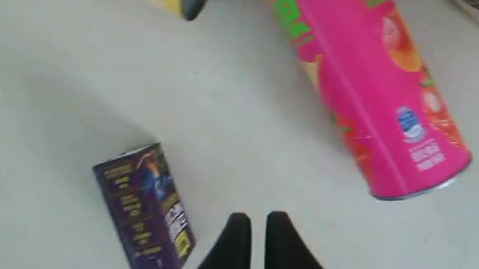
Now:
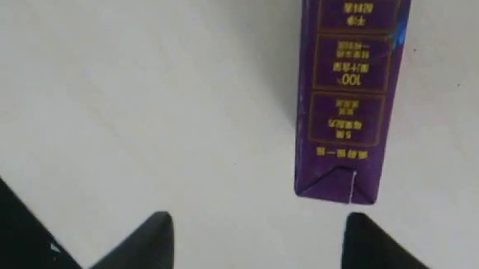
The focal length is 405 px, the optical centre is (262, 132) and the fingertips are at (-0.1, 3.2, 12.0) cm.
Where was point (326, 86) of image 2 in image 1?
[124, 220]
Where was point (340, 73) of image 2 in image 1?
[128, 211]
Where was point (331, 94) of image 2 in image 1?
[128, 223]
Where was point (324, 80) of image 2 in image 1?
[122, 217]
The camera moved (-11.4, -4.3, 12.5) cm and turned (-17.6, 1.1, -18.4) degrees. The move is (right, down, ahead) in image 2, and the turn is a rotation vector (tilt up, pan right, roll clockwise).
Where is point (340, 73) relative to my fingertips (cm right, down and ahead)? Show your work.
Same point in image 1: (128, 211)
Lens distortion: small
With the camera's turn undone = (128, 211) rotated by (17.6, -1.1, 18.4) degrees = (121, 39)
Shift in x = 121 − 340 = -219 px
Pixels from centre = 121 − 262 = -141 px
Depth = (focal length × move right − pixels from centre × move ahead) ÷ shift = (405 × (-11.4) − (-141) × 12.5) ÷ (-219) = (-4617 − (-1762.5)) ÷ (-219) = -2854.5 ÷ (-219) = 13.0 cm
Right of the camera = (x − centre x) × depth ÷ focal length = (340 − 262) × 13.0 ÷ 405 = 2.5 cm
Down from the camera = (y − centre y) × depth ÷ focal length = (73 − 132) × 13.0 ÷ 405 = -1.9 cm
From the fingertips = (right, down, depth) − fingertips = (2.5, -1.9, 13.0) − (-0.1, 3.2, 12.0) = (2.6, -5.1, 1.0) cm
Is that point where the fingertips would close? no
